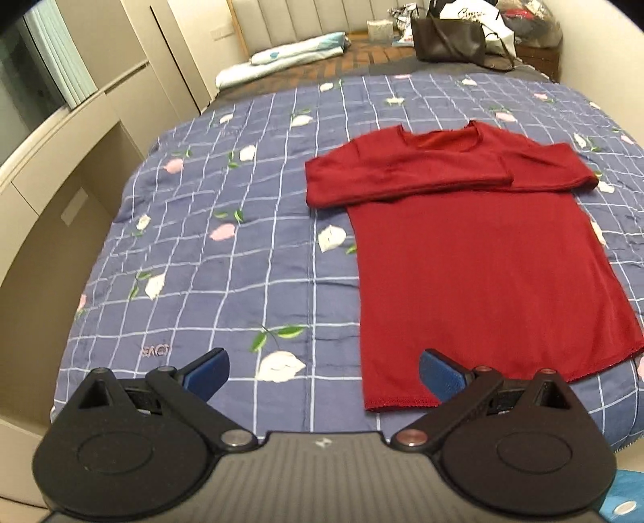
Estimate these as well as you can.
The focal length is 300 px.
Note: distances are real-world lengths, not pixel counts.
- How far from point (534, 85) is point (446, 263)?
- Roughly 33.9 in.
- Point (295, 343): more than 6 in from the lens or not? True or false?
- True.
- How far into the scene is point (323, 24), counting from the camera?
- Roughly 51.9 in.
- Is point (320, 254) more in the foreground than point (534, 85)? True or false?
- True.
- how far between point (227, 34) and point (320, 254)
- Roughly 84.7 in.
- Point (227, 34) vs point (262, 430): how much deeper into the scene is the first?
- Roughly 47.9 in.
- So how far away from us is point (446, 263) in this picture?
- Roughly 14.4 in.
